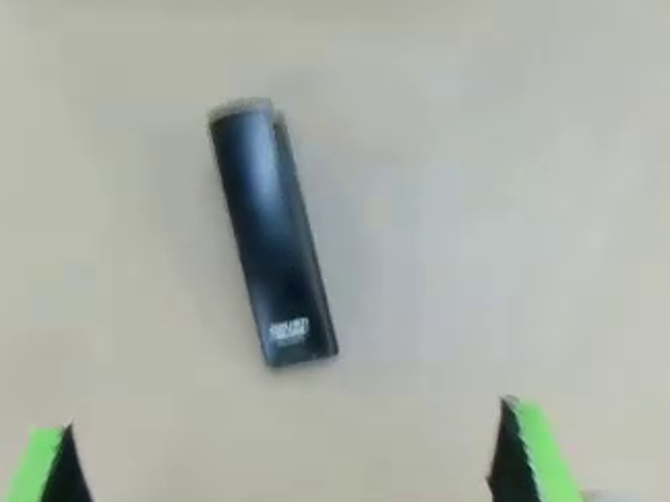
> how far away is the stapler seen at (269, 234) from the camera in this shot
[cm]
I'd estimate 30.5 cm.
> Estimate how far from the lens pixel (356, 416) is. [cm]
Looks like 33.5 cm.
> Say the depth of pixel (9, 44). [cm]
Somewhere near 37.2 cm.
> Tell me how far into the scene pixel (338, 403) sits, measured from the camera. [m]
Close to 0.336 m.
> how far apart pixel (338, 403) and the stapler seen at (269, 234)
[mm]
Approximately 87 mm.
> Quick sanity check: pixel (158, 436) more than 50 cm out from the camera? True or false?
false
